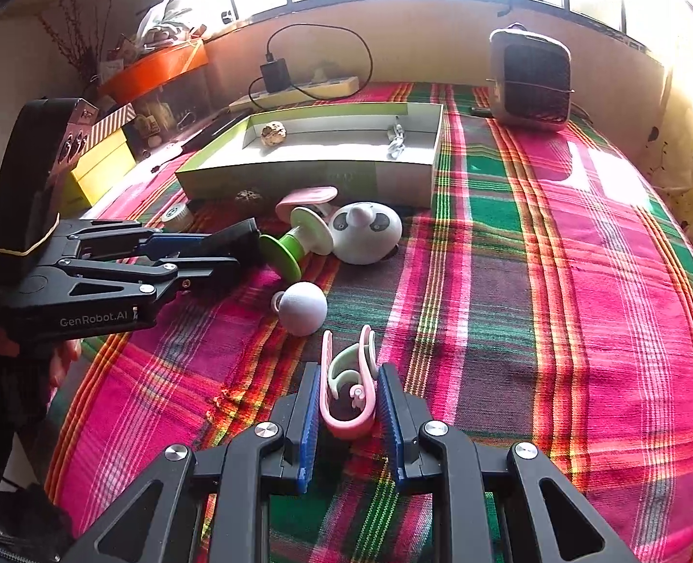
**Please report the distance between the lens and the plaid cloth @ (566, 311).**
around 131 mm

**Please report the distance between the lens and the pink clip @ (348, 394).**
around 112 mm

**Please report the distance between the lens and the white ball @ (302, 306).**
around 136 mm

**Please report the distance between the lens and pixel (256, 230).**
around 176 mm

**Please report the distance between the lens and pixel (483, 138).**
around 279 mm

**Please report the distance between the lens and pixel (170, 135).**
around 531 mm

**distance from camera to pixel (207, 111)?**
around 606 mm

